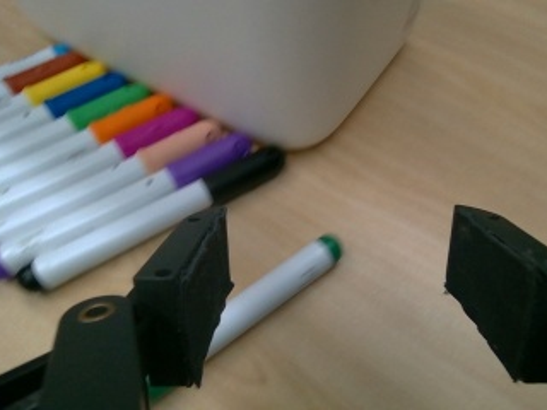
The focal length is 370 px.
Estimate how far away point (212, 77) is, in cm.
18.0
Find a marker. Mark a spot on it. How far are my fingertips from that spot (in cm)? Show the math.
Where the fingertips would meet: at (336, 226), depth: about 11.2 cm
Marker: at (69, 260), depth: about 16.6 cm
Ahead = object depth - fingertip depth = 16.6 - 11.2 = 5.4 cm
Right of the fingertips: about -11.5 cm
Down from the fingertips: about 1.8 cm
Total distance = sqrt(ahead^2 + right^2 + down^2) = sqrt(5.4^2 + (-11.5)^2 + 1.8^2) = 12.8 cm
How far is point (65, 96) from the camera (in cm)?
21.6
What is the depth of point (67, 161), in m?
0.19
